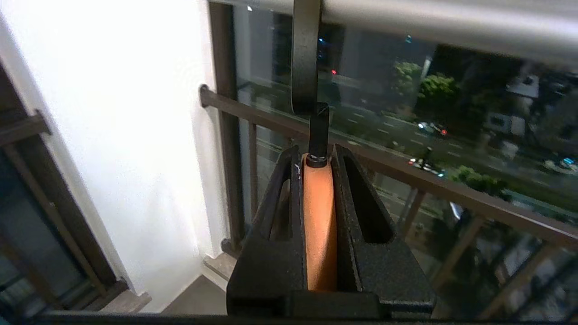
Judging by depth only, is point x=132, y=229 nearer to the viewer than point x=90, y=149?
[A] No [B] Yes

A

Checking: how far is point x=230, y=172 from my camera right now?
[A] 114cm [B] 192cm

A

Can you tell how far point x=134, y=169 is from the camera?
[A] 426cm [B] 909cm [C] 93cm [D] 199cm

C

